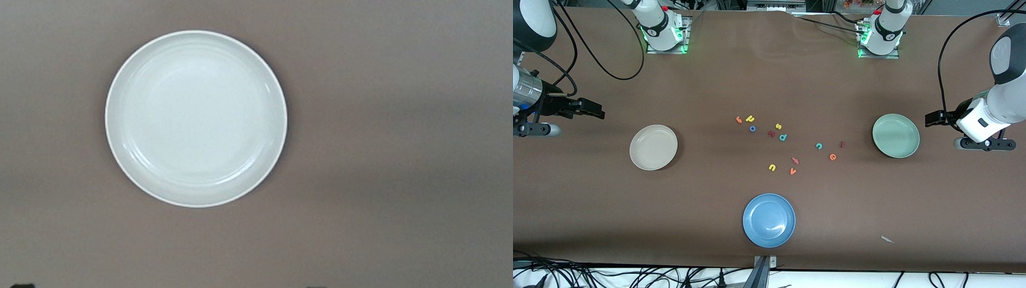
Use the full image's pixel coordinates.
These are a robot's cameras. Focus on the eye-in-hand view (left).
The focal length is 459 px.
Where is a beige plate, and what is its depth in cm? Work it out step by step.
Location: (194, 119)
Edges: (104, 119), (287, 119)
Apparent size = 287 − 104 = 183 px
Physical size ≈ 20.0 cm
Distance = focal length × physical size ÷ apparent size = 459 × 20.0 ÷ 183 = 50.2 cm
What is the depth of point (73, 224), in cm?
56.8
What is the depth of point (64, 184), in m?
0.554
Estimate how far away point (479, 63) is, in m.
0.486
